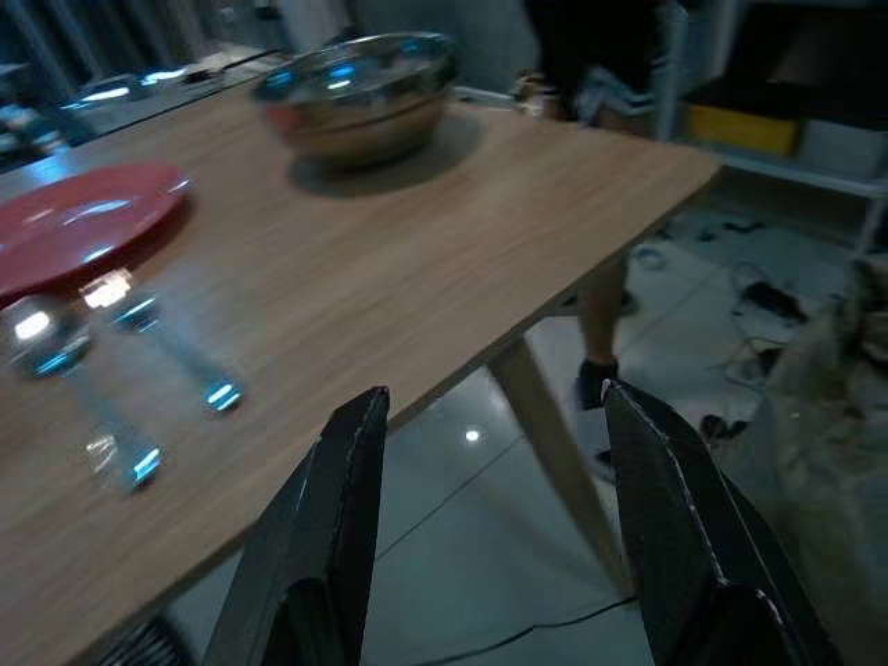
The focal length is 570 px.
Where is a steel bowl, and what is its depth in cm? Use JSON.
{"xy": [364, 103], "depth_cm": 43.4}
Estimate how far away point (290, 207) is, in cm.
48.7
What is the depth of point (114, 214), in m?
0.527
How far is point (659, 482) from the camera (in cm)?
8.3
